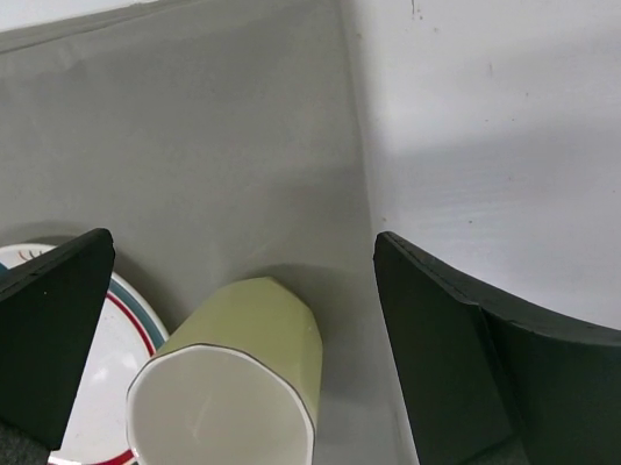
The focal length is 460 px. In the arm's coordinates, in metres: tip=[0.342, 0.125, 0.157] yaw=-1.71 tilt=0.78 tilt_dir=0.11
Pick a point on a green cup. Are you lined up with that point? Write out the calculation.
Green cup: pixel (227, 394)
Where the gripper would land, going straight down: (302, 189)
Gap right in the image ≈ -0.015 m
Gap up in the image ≈ -0.074 m
Image right, in the arm's axes = (cos(yaw), sin(yaw)) = (cos(-1.71), sin(-1.71)) = (-0.139, -0.990)
Image up, in the arm's axes = (-sin(yaw), cos(yaw)) = (0.990, -0.139)
Move = gap right * image right + gap up * image up = -0.015 * (-0.139, -0.990) + (-0.074) * (0.990, -0.139) = (-0.071, 0.025) m
Target = tip + move = (0.342, 0.125) + (-0.071, 0.025) = (0.271, 0.150) m
Length of the move = sqrt((-0.071)^2 + 0.025^2) = 0.075 m
Lined up (within 0.02 m)? 0.075 >= 0.02, so no
